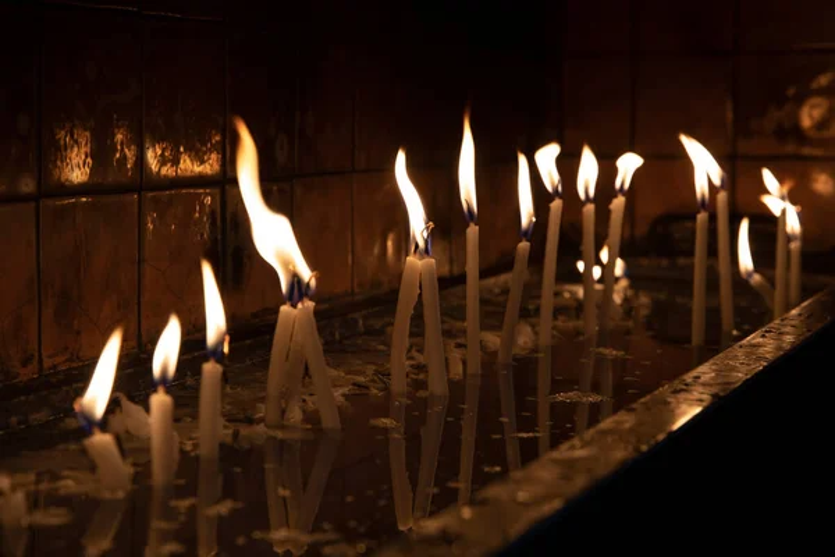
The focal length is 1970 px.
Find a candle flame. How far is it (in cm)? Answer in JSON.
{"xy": [270, 224], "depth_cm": 114.6}
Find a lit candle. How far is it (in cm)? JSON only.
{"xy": [472, 247], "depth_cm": 130.2}
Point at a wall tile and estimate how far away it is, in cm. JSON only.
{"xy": [91, 100], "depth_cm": 130.3}
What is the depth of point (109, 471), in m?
1.023
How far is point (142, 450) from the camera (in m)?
1.120
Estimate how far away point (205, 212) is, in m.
1.451
